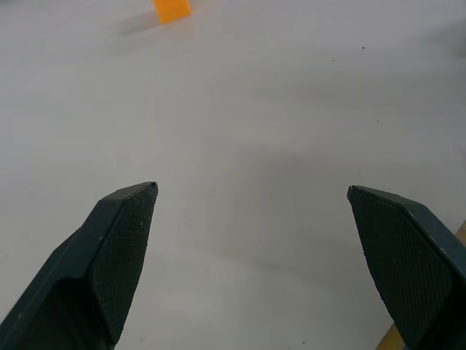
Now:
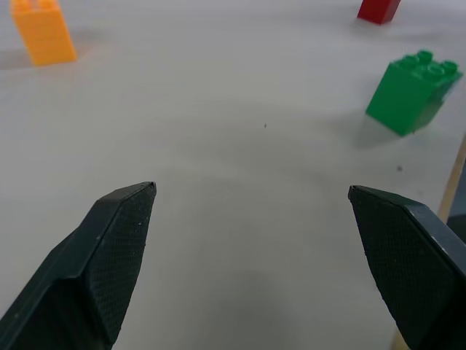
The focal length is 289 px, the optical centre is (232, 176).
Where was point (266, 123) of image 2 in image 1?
[375, 54]
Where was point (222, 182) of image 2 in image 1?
[343, 104]
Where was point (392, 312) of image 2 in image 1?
on the gripper
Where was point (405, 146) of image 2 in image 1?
out of view
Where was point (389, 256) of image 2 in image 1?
on the gripper
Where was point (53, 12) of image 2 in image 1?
out of view
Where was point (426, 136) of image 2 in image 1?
out of view
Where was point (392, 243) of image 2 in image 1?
on the gripper
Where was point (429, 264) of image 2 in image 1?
on the gripper
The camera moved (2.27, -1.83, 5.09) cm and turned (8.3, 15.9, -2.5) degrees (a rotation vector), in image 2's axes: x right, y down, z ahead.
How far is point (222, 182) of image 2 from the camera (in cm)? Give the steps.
Match in image 1: (343, 104)
Lens distortion: small
Without the rotation = (343, 104) rotated by (-8.3, -15.9, 2.5) degrees = (258, 153)
Parallax in x = 258 - 222 = 36 px
Pixels from centre = 258 - 232 = 26 px
Depth = (focal length * move right - pixels from centre * move ahead) / parallax = (289 * 2.27 - 26 * 5.09) / 36 = (656.03 - 132.34) / 36 = 523.69 / 36 = 14.5 cm
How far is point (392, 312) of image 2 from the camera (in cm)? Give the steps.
Match in image 1: it moves with the camera, so can't triangulate
Depth ~ 7.5 cm
